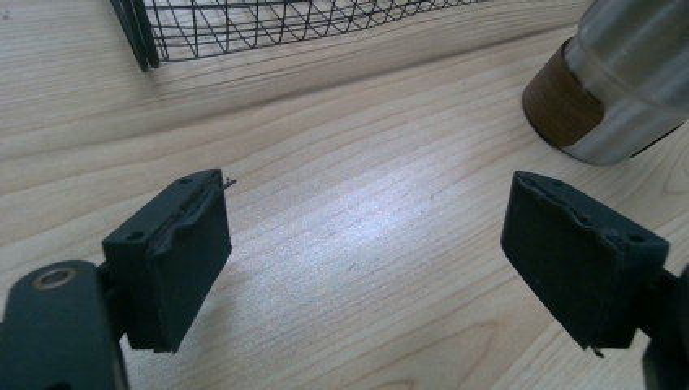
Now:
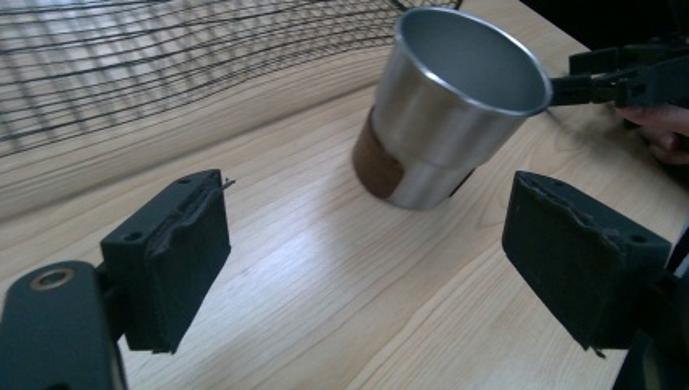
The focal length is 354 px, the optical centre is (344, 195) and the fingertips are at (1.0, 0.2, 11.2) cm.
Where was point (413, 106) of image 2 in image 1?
[658, 19]
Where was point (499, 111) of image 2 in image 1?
out of view
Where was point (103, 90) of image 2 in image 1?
[283, 9]
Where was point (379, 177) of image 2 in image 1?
[564, 121]
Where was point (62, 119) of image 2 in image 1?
[253, 33]
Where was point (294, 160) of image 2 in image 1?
[466, 97]
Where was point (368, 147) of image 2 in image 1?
[557, 85]
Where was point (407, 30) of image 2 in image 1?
out of view
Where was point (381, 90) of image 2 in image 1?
[607, 6]
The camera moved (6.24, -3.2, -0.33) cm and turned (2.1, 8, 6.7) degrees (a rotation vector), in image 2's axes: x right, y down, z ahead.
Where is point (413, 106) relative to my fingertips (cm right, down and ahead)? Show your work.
Same point in image 1: (658, 19)
Lens distortion: small
Without the rotation = (658, 19) rotated by (-2.1, -8, -6.7) degrees = (556, 23)
Parallax in x = 556 - 413 = 143 px
Pixels from centre = 556 - 344 = 212 px
Depth = (focal length · move right - pixels from centre · move ahead) / parallax = (354 · 6.24 - 212 · (-0.33)) / 143 = (2208.96 - (-69.96)) / 143 = 2278.92 / 143 = 15.9 cm
Right of the camera = (x - centre x) · depth / focal length = (413 - 344) · 15.9 / 354 = 3.1 cm
Down from the camera = (y - centre y) · depth / focal length = (106 - 195) · 15.9 / 354 = -4.0 cm
From the fingertips = (right, down, depth) - fingertips = (3.1, -4.0, 15.9) - (1.0, 0.2, 11.2) = (2.1, -4.2, 4.7) cm
Is that point where the fingertips would close? no
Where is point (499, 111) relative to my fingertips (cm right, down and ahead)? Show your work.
Same point in image 1: out of view, so can't triangulate
Depth by eye ≈ 13.8 cm
Right of the camera = (x - centre x) · depth / focal length = (499 - 344) · 13.8 / 354 = 6.0 cm
Down from the camera = (y - centre y) · depth / focal length = (111 - 195) · 13.8 / 354 = -3.3 cm
From the fingertips = (right, down, depth) - fingertips = (6.0, -3.3, 13.8) - (1.0, 0.2, 11.2) = (5.0, -3.5, 2.6) cm
Is that point where the fingertips would close? no
